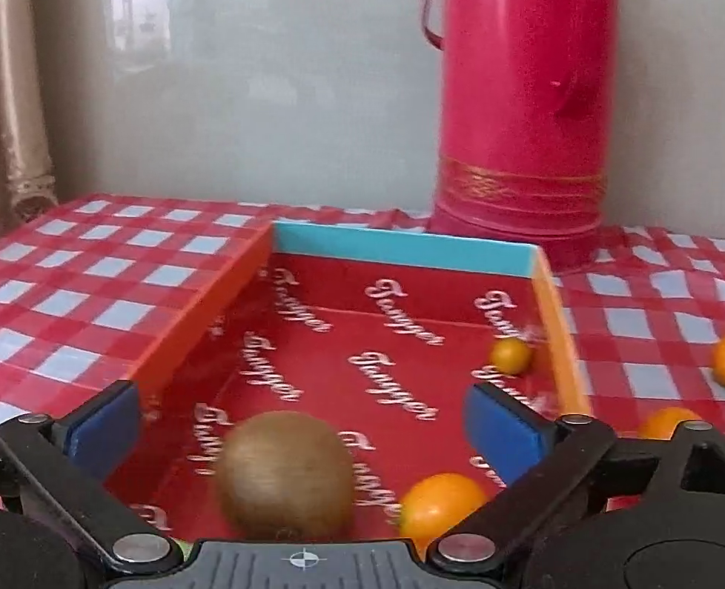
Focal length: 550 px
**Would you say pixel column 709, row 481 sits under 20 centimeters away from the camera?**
yes

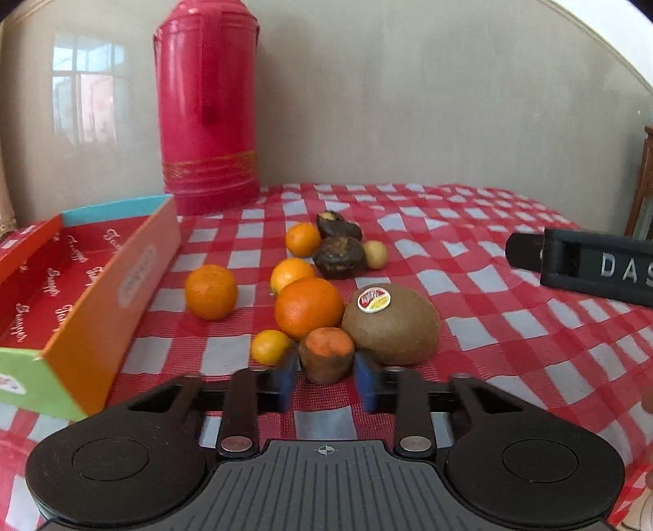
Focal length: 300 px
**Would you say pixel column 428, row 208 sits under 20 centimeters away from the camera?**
no

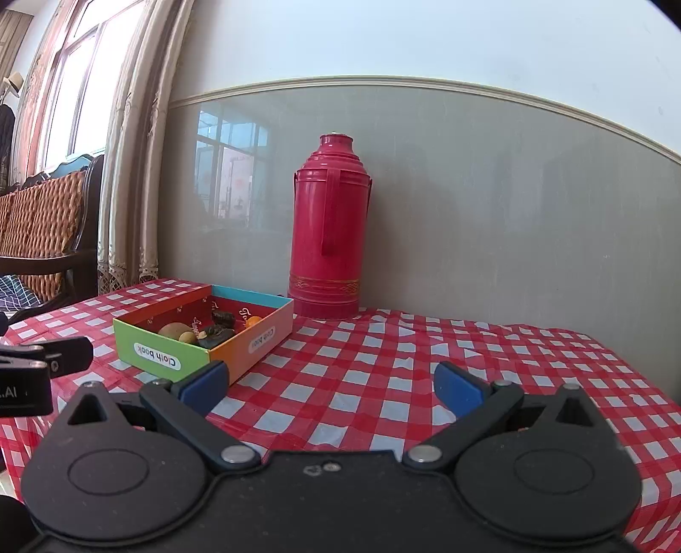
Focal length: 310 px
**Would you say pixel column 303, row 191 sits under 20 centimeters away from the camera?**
no

